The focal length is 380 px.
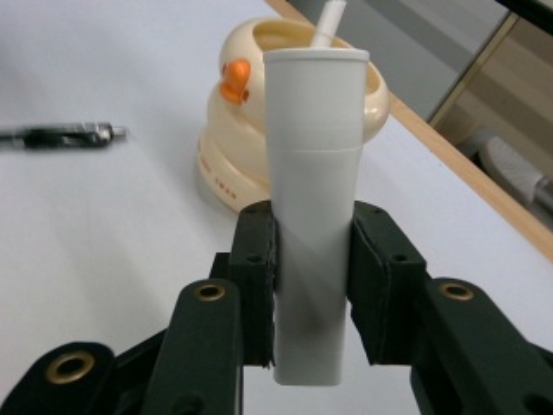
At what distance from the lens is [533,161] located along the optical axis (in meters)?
1.285

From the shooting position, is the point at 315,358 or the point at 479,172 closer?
the point at 315,358

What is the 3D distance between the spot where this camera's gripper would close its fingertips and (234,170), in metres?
0.118

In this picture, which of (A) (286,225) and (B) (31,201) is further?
(B) (31,201)

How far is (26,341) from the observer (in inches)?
6.20

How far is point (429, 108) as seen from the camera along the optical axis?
146.7 centimetres

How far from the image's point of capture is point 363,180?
32.2cm

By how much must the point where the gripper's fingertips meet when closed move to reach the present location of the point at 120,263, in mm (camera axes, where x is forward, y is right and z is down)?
(83, -90, 23)

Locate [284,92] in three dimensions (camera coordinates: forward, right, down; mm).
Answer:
(80, 2, -25)

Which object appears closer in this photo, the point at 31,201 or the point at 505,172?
the point at 31,201

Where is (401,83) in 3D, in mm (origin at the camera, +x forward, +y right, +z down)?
(1509, 506, -498)

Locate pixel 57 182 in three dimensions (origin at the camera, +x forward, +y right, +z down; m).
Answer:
(0.215, -0.125, -0.014)

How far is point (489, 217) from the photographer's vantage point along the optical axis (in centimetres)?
35.4

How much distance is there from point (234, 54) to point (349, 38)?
158.3 centimetres

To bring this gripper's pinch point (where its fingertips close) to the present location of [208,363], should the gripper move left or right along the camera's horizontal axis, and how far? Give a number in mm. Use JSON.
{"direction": "left", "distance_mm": 19}

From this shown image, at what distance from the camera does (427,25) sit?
1.372 m

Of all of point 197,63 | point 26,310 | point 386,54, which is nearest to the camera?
point 26,310

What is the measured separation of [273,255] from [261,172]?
4.88 inches

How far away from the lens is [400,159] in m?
0.365

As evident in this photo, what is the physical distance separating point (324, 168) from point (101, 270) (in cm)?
15.1

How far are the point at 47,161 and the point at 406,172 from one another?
0.291 metres

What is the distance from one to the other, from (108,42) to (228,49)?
0.190 metres

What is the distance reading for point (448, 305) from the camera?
0.065 metres

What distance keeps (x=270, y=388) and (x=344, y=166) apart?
136mm

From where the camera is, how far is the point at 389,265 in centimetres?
7.2

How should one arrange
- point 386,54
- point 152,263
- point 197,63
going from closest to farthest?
point 152,263, point 197,63, point 386,54

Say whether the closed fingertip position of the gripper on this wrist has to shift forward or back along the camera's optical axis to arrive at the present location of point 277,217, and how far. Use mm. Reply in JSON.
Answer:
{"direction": "back", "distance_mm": 21}
